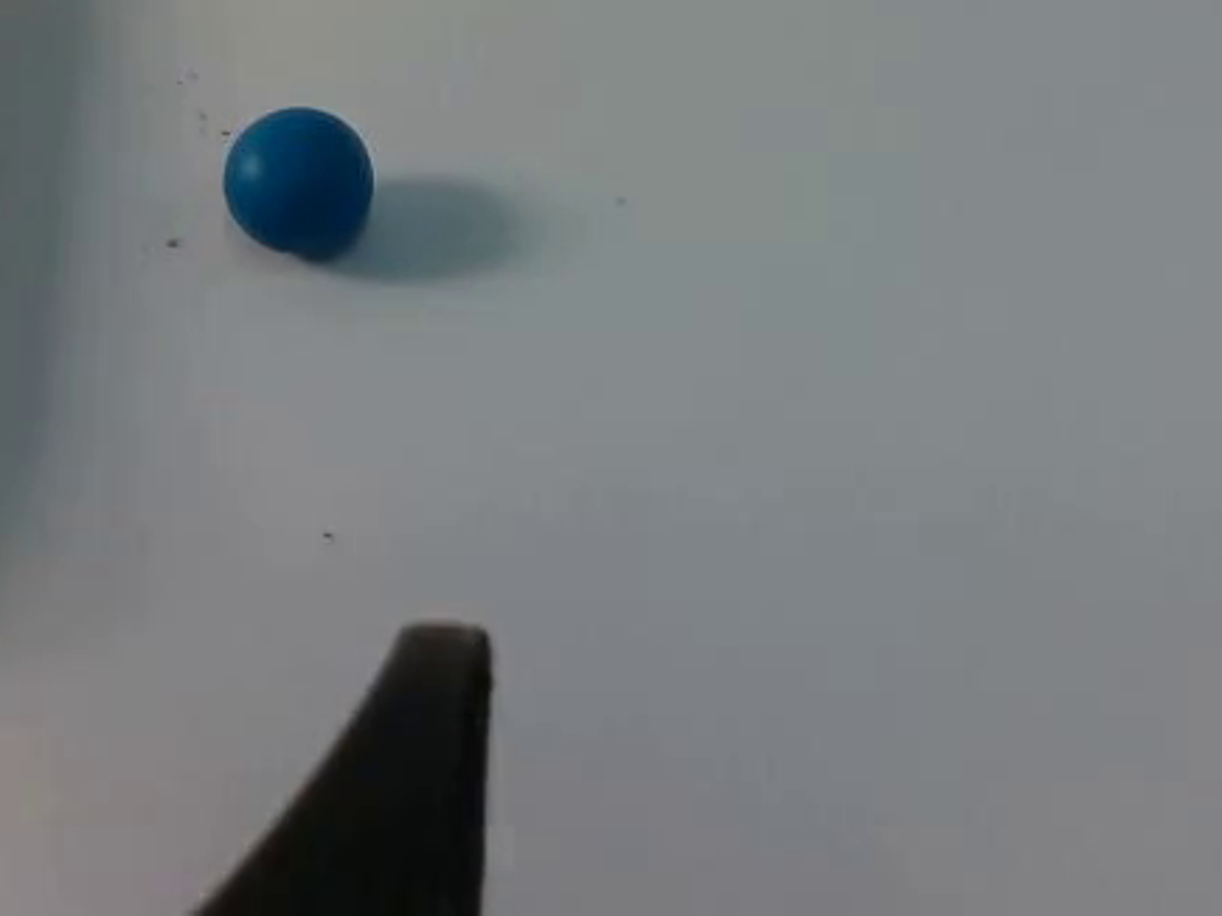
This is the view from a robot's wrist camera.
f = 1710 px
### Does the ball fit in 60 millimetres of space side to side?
yes

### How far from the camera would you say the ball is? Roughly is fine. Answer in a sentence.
That's 457 millimetres.

